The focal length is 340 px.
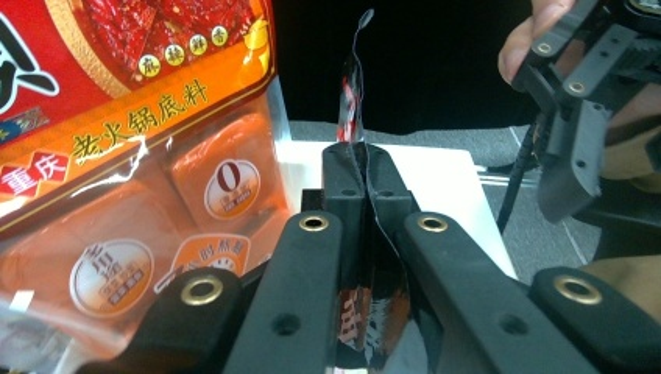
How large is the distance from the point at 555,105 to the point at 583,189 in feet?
0.138

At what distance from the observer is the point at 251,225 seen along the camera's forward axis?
20.6 cm

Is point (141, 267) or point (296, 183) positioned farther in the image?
point (296, 183)

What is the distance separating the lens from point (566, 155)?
0.373 ft

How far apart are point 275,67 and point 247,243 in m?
0.105

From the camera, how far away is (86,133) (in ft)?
0.415

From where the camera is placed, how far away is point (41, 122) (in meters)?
0.116

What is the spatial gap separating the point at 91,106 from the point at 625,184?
0.450m

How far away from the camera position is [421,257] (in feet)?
0.222

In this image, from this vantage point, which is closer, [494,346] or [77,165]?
[494,346]

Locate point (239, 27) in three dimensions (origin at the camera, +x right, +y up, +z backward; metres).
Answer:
(-0.042, 0.075, -0.157)

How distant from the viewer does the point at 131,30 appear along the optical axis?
12.6 cm

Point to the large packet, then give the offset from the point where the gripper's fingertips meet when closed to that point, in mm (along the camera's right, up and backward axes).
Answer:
[117, 156], offset (-91, 8, -29)

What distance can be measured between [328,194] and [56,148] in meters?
0.105

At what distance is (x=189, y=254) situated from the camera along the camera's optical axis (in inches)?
6.98

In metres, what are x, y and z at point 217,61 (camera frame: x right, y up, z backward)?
(-0.052, 0.058, -0.155)

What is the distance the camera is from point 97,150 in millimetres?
131

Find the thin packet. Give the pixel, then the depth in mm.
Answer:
(354, 102), 123 mm
